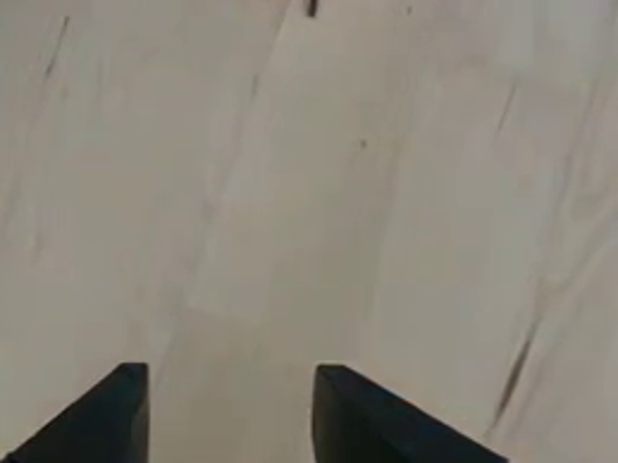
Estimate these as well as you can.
Could you tell me how far apart the spot at pixel (263, 361) and the spot at pixel (366, 359) really are? A rough figure will do.

0.03 meters

How far from the camera would you say the spot at pixel (323, 146) is?
1: 0.39 meters
2: 0.10 meters
3: 0.15 meters
4: 0.25 meters

4

Depth of the spot at pixel (58, 180) from the viewer?
1: 0.23 meters
2: 0.11 meters

1

The spot at pixel (149, 170) — depth?
1: 0.05 meters
2: 0.02 meters
3: 0.24 meters
4: 0.11 meters

3

